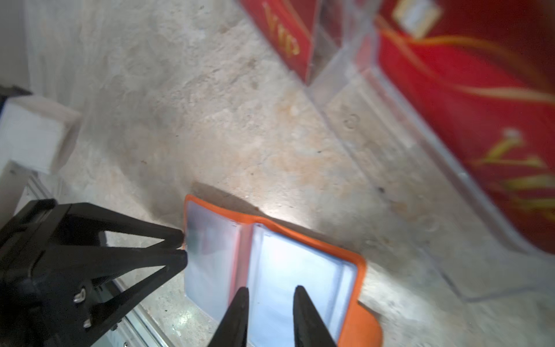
- farther from camera: the spot at <109, 52> or the orange card holder at <361, 270>?
- The spot at <109, 52>, I'd say.
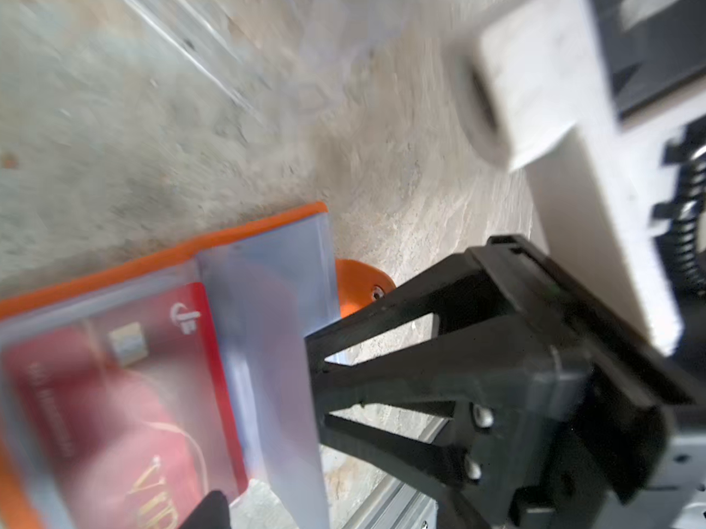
- farther from camera: the red VIP credit card at <128, 404> or the spot at <573, 23>?
- The red VIP credit card at <128, 404>, I'd say.
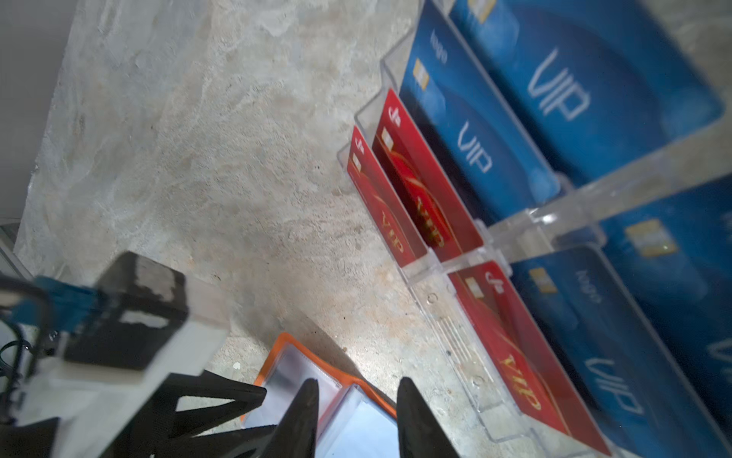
- farther from camera: the red credit cards at <412, 199> or the spot at <49, 73>?
- The spot at <49, 73>, I'd say.
